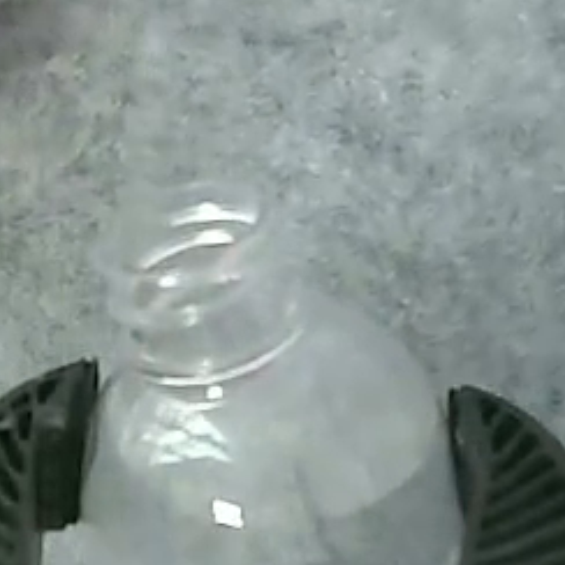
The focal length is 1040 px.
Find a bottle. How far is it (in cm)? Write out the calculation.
Location: (269, 501)
Opposite edges: (86, 487), (452, 487)
Apparent span = 452 − 86 = 366 px
Physical span ≈ 4.5 cm
Distance from the camera = focal length × physical span ÷ apparent span = 1040 × 4.5 ÷ 366 = 12.8 cm
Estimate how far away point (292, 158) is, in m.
0.207
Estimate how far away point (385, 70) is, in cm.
21.1
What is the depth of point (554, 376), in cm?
19.8
